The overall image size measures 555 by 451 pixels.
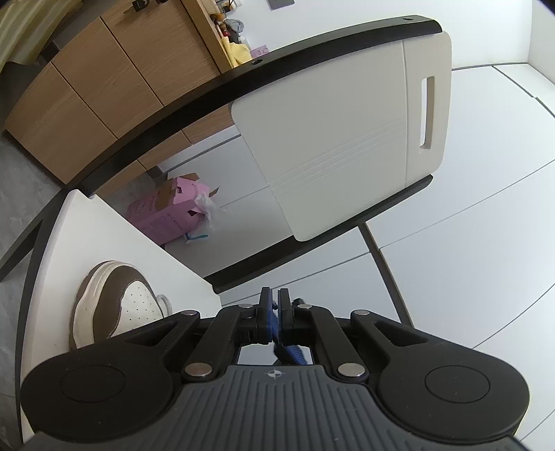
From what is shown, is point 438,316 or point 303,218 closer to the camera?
point 303,218

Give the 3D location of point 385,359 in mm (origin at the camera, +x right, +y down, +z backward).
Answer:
(32, 37, -64)

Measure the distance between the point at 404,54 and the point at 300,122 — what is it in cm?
17.2

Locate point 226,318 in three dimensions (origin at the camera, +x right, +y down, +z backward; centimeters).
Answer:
(-1.8, 3.2, -9.3)

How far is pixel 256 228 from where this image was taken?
2.695ft

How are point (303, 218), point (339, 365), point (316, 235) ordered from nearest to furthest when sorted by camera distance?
point (339, 365), point (303, 218), point (316, 235)

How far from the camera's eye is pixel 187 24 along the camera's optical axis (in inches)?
13.96

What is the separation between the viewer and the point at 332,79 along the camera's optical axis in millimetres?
253

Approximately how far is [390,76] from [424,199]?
52.4cm

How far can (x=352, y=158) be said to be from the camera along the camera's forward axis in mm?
355

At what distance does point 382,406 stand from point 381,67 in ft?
1.103

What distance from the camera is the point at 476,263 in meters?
0.543

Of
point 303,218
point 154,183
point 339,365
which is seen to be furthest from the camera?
point 154,183

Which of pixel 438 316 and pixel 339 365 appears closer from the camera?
pixel 339 365

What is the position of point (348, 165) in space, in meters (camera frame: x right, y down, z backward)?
(0.109, -0.098, -0.365)

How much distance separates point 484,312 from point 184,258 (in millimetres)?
933

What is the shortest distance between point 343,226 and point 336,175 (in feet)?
0.417

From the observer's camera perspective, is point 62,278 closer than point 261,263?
Yes

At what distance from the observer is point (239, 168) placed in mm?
988

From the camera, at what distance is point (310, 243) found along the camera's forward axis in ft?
1.562

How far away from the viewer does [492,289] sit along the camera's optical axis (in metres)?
0.497

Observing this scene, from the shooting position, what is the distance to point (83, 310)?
0.164 metres

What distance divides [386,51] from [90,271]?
410 mm
